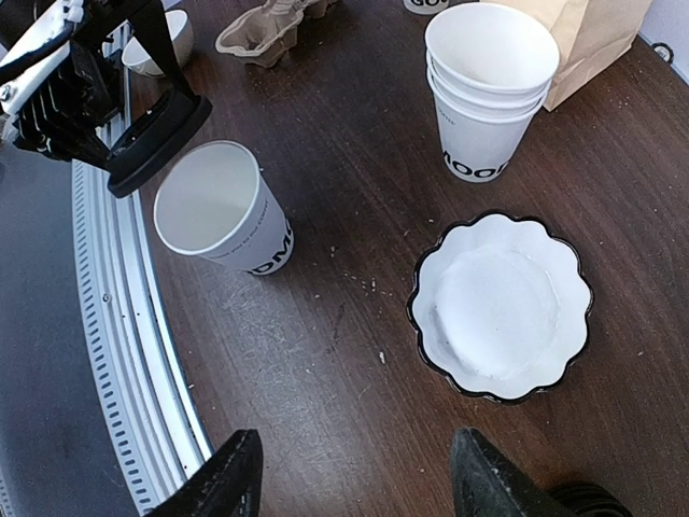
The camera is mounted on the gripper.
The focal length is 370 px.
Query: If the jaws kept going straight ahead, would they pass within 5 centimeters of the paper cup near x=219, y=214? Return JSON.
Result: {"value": false}
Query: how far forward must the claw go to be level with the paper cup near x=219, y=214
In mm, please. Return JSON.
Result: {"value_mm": 212}
